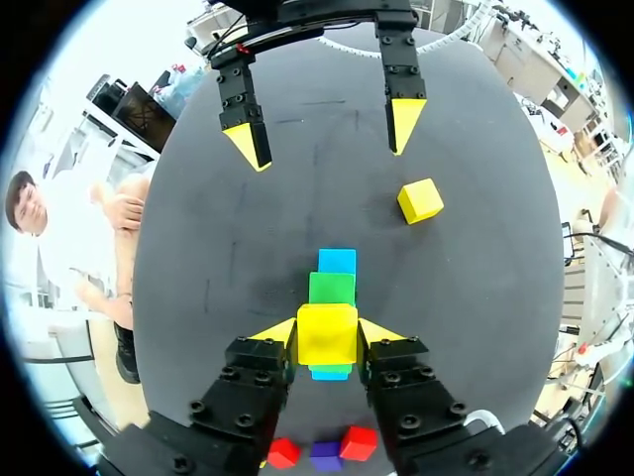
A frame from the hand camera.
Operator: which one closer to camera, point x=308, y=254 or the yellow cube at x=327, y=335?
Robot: the yellow cube at x=327, y=335
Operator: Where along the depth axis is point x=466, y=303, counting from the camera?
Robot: Looks like 6.8in.
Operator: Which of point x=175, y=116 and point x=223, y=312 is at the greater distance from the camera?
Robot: Probably point x=175, y=116.
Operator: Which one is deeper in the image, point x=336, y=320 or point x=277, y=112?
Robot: Point x=277, y=112, by depth.
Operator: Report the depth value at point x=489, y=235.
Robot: Point x=489, y=235 sits about 7.1in away.
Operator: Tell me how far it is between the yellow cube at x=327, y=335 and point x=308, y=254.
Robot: It's about 4.5in.
